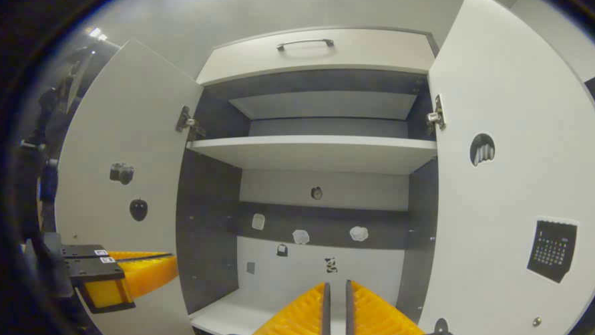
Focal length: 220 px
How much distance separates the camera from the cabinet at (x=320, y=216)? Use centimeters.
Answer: About 56.5 centimeters.
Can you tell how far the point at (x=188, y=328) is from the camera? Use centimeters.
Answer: I'd estimate 31.5 centimeters.
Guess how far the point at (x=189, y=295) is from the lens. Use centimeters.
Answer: 37.5 centimeters, roughly.
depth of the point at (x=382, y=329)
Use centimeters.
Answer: About 6.7 centimeters from the camera.
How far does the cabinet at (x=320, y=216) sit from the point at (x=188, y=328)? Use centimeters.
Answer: About 49.3 centimeters.
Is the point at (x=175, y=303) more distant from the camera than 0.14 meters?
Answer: yep
